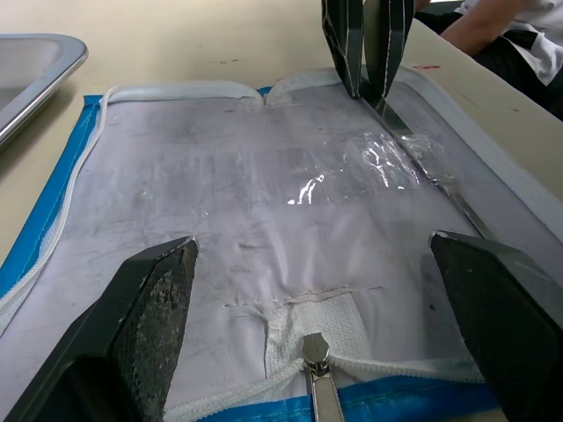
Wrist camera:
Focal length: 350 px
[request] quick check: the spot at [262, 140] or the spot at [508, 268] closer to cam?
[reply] the spot at [508, 268]
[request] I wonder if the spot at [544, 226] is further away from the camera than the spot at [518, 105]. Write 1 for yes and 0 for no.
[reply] 0
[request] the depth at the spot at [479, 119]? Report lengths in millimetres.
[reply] roughly 158 millimeters
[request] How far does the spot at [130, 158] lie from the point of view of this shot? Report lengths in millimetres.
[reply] roughly 140 millimeters
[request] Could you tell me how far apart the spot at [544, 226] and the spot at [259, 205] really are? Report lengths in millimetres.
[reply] roughly 89 millimeters
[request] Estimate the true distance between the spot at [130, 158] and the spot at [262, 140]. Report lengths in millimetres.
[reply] roughly 54 millimeters
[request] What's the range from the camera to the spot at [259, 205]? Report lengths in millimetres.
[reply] roughly 118 millimeters
